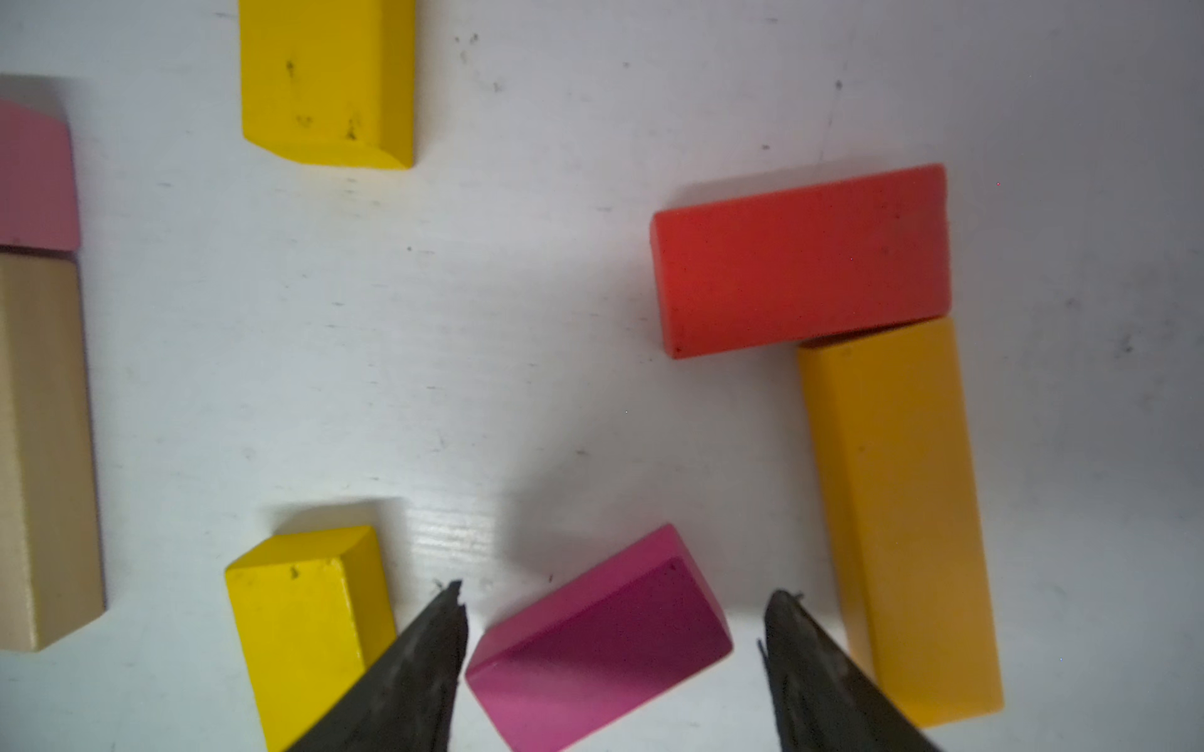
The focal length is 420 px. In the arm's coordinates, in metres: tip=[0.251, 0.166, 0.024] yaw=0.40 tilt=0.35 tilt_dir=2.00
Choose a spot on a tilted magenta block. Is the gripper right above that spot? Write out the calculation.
Tilted magenta block: pixel (599, 642)
Where the gripper would land: (623, 615)
Error right in the picture: about -0.005 m
Error up in the picture: about -0.005 m
Picture right, in the arm's axes = (cos(yaw), sin(yaw)) = (cos(0.40), sin(0.40)) = (0.921, 0.389)
Picture up, in the arm's axes = (-sin(yaw), cos(yaw)) = (-0.389, 0.921)
Move = error right * picture right + error up * picture up = -0.005 * (0.921, 0.389) + (-0.005) * (-0.389, 0.921) = (-0.003, -0.007) m
Goal = tip + move = (0.251, 0.166) + (-0.003, -0.007) = (0.248, 0.159) m
Distance to move = sqrt((-0.003)^2 + (-0.007)^2) = 0.008 m
Lined up (within 0.02 m)? 0.008 < 0.02, so yes
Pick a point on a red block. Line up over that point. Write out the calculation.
Red block: pixel (801, 260)
Where the gripper would land: (623, 615)
Error right in the picture: about 0.037 m
Error up in the picture: about 0.075 m
Picture right, in the arm's axes = (cos(yaw), sin(yaw)) = (cos(0.40), sin(0.40)) = (0.921, 0.389)
Picture up, in the arm's axes = (-sin(yaw), cos(yaw)) = (-0.389, 0.921)
Move = error right * picture right + error up * picture up = 0.037 * (0.921, 0.389) + 0.075 * (-0.389, 0.921) = (0.005, 0.083) m
Goal = tip + move = (0.251, 0.166) + (0.005, 0.083) = (0.256, 0.249) m
Distance to move = sqrt(0.005^2 + 0.083^2) = 0.083 m
Lined up before the move (within 0.02 m)? 0.083 >= 0.02, so no
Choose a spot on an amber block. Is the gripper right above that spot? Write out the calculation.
Amber block: pixel (903, 514)
Where the gripper would land: (623, 615)
Error right in the picture: about 0.063 m
Error up in the picture: about 0.022 m
Picture right, in the arm's axes = (cos(yaw), sin(yaw)) = (cos(0.40), sin(0.40)) = (0.921, 0.389)
Picture up, in the arm's axes = (-sin(yaw), cos(yaw)) = (-0.389, 0.921)
Move = error right * picture right + error up * picture up = 0.063 * (0.921, 0.389) + 0.022 * (-0.389, 0.921) = (0.049, 0.045) m
Goal = tip + move = (0.251, 0.166) + (0.049, 0.045) = (0.300, 0.211) m
Distance to move = sqrt(0.049^2 + 0.045^2) = 0.067 m
Lined up (within 0.02 m)? 0.067 >= 0.02, so no
